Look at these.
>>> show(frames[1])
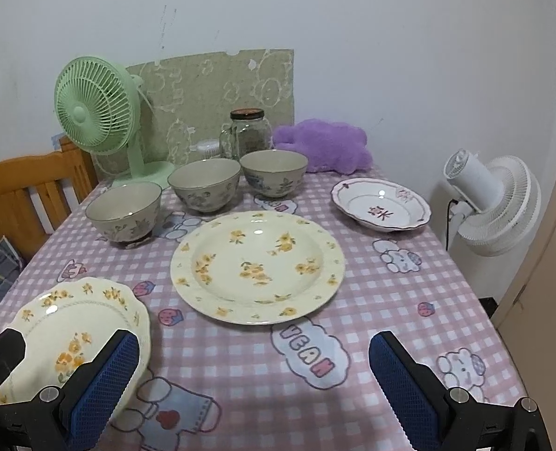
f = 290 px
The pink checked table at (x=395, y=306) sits 0.308 m from the camera.
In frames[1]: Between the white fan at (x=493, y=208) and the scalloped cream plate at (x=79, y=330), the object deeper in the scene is the white fan.
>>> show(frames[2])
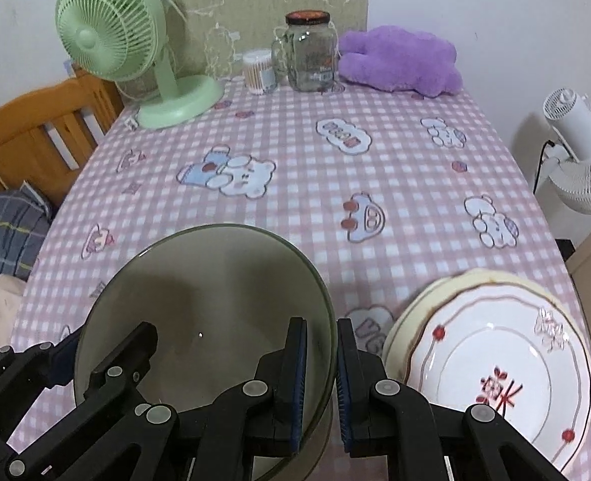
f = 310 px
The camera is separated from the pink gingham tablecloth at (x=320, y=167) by 0.379 m.
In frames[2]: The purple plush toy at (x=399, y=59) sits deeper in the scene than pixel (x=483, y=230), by 0.134 m.
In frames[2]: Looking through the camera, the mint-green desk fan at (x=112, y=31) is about 0.288 m away.
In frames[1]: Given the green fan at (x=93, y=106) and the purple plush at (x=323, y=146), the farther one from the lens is the purple plush.
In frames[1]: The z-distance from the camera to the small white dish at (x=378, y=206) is 0.496 m.
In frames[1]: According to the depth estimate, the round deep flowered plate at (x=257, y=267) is 0.361 m from the camera.
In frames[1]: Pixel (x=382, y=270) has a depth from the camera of 0.362 m.
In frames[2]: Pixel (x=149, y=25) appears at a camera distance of 0.303 m.
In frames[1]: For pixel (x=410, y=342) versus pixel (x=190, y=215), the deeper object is pixel (x=190, y=215).
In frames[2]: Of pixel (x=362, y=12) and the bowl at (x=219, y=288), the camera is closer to the bowl at (x=219, y=288).
